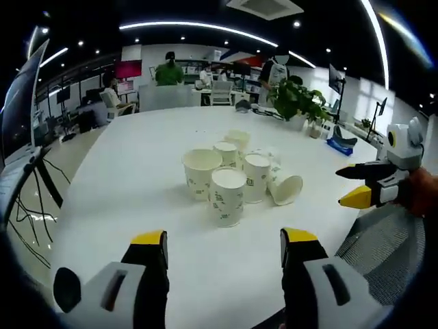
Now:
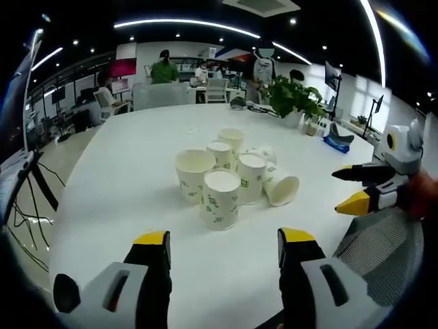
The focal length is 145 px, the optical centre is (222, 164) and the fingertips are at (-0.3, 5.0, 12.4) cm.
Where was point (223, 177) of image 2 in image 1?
[230, 175]
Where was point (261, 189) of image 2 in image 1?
[265, 188]
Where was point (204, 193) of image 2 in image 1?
[211, 190]
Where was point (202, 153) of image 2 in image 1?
[209, 152]
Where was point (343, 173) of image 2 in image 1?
[346, 171]
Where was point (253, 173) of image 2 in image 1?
[258, 172]
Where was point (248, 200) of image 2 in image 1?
[252, 199]
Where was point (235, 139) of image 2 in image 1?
[241, 140]
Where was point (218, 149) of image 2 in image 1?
[224, 149]
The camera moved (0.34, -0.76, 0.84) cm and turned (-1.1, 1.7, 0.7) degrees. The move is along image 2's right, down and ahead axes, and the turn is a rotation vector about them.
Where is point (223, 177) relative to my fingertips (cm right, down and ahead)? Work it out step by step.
Same point in image 1: (230, 175)
Lens distortion: small
Corrected for the turn = (230, 175) rotated by (1.1, -1.7, -0.7) degrees = (226, 172)
Parallax in y = 172 - 177 = -5 px, too small to triangulate
Depth by eye ≈ 21.6 cm
Right of the camera = (x - centre x) × depth / focal length = (223 - 222) × 21.6 / 145 = 0.1 cm
Down from the camera = (y - centre y) × depth / focal length = (177 - 164) × 21.6 / 145 = 1.9 cm
Offset = (right, down, depth) - fingertips = (0.1, 1.9, 21.6) - (-0.3, 5.0, 12.4) = (0.4, -3.1, 9.2) cm
If I closed now, would that point be between the fingertips? no
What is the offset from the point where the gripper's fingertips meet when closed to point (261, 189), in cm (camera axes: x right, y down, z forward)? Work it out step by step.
Same point in image 1: (265, 188)
Lens distortion: small
Corrected for the turn = (265, 188) rotated by (1.1, -1.7, -0.7) degrees = (261, 184)
Parallax in y = 184 - 189 = -5 px, too small to triangulate
Depth by eye ≈ 27.9 cm
Right of the camera ≈ 7.7 cm
Down from the camera ≈ 4.9 cm
Offset = (right, down, depth) - fingertips = (7.7, 4.9, 27.9) - (-0.3, 5.0, 12.4) = (8.0, -0.1, 15.5) cm
If I closed now, would that point be between the fingertips? no
